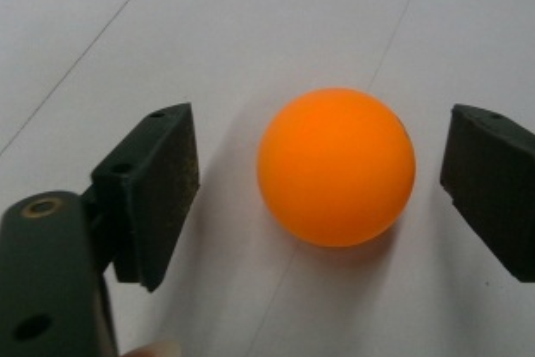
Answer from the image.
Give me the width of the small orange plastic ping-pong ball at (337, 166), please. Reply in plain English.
The small orange plastic ping-pong ball at (337, 166) is roughly 3.7 centimetres across.

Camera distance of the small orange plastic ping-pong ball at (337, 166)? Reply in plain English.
The range from the camera to the small orange plastic ping-pong ball at (337, 166) is 8.0 centimetres.

